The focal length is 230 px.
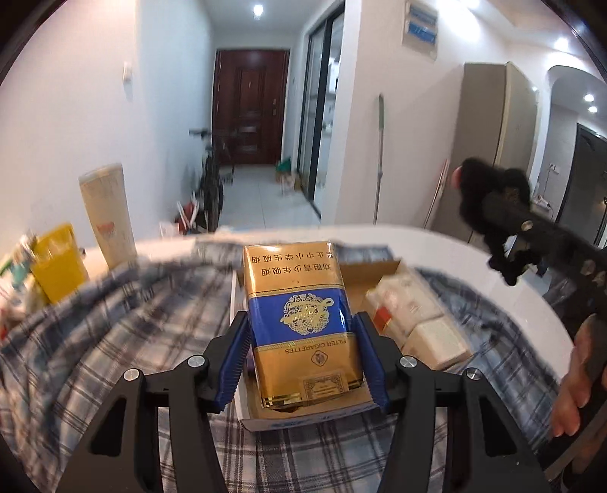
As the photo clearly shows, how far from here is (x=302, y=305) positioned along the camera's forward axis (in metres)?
0.11

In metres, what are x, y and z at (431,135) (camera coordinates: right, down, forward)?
(0.964, -0.910, 1.388)

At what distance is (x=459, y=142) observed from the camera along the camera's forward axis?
1.38 metres

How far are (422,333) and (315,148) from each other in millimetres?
2487

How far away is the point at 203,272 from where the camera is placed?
308 mm

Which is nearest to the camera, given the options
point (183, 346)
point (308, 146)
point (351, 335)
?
point (351, 335)

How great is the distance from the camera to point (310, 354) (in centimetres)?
9.5

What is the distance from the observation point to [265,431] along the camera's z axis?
162 mm

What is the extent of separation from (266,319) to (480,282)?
47.6 cm

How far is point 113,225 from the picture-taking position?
278 millimetres

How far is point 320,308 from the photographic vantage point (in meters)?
0.11

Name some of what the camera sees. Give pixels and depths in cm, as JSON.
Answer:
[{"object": "plaid cloth", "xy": [114, 341], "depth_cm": 18.9}, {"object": "cardboard box", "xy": [304, 417], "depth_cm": 14.9}, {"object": "gold-and-blue cigarette carton", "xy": [302, 322], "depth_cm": 10.2}]

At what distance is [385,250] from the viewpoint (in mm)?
443

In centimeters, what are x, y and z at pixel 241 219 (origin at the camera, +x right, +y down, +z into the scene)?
(-58.6, -34.7, 214.8)

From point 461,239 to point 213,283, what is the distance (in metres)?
1.84

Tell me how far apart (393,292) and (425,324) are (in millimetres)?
57

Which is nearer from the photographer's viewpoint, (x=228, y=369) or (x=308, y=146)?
(x=228, y=369)

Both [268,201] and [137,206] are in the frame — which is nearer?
[137,206]
